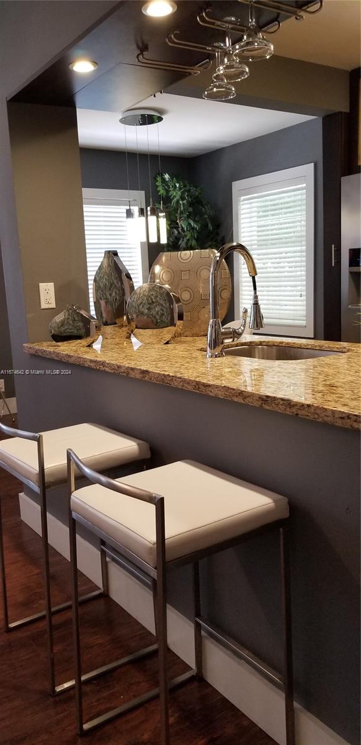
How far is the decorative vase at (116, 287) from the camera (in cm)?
250.0
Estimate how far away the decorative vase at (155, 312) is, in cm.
229.5
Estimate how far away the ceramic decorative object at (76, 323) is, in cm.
260.9
